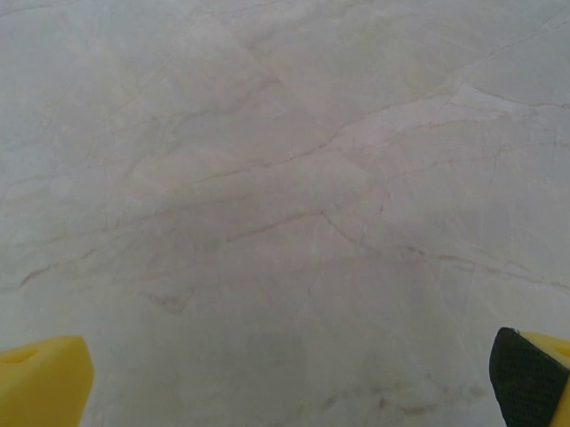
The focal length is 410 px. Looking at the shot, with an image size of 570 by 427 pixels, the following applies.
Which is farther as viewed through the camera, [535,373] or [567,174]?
[567,174]

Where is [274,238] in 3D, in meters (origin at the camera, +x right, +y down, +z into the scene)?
(-0.004, 0.010, 0.155)

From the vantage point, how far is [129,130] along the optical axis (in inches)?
6.61

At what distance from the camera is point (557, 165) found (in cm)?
17.3

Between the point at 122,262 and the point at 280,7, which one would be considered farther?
the point at 280,7

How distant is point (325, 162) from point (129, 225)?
81 millimetres

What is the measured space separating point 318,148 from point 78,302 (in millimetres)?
108

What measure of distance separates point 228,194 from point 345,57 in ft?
0.283

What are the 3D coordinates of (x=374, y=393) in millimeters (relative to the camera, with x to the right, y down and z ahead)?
(30, 61, 138)

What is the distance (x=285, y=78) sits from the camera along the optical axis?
0.594 feet

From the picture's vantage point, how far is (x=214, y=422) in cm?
13.3

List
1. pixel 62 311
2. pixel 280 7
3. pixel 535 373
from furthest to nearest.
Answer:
1. pixel 280 7
2. pixel 62 311
3. pixel 535 373

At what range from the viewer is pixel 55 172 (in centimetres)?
16.0

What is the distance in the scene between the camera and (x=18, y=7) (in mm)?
187

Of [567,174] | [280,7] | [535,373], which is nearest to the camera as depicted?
[535,373]

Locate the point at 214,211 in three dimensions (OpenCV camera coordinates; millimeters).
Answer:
(-27, -1, 158)

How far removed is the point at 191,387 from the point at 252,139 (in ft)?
0.315

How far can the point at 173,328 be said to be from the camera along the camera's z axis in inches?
5.61

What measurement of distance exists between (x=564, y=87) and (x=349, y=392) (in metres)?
0.169

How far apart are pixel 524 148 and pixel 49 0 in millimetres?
229

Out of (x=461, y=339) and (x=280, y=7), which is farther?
(x=280, y=7)

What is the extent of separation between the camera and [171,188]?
16.0 centimetres

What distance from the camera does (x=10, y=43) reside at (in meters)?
0.180
